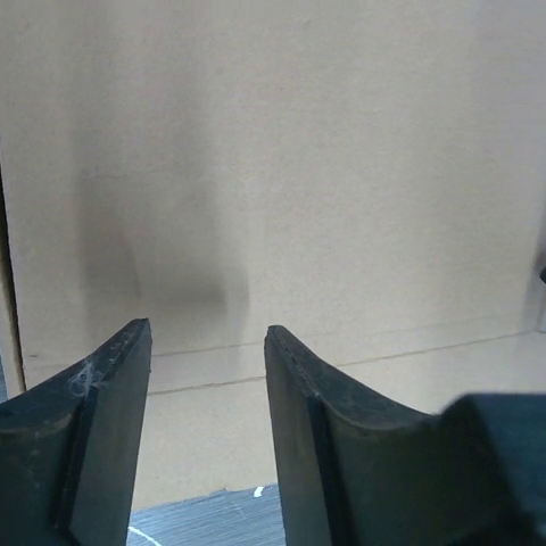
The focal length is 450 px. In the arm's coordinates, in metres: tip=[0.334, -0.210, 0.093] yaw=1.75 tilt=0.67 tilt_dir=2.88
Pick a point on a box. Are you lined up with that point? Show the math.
Box: at (344, 173)
Where the gripper would land if it went straight down: (185, 304)
Error right in the image ≈ 0.064 m
Error up in the image ≈ 0.048 m
Image right, in the arm's axes = (cos(yaw), sin(yaw)) = (cos(1.75), sin(1.75)) = (-0.178, 0.984)
Image up, in the arm's axes = (-sin(yaw), cos(yaw)) = (-0.984, -0.178)
Move = error right · image right + error up · image up = 0.064 · (-0.178, 0.984) + 0.048 · (-0.984, -0.178) = (-0.059, 0.054) m
Target = tip + move = (0.334, -0.210) + (-0.059, 0.054) = (0.275, -0.156) m
Distance to move = √((-0.059)² + 0.054²) = 0.080 m
Lined up (within 0.02 m)? 0.080 ≥ 0.02, so no
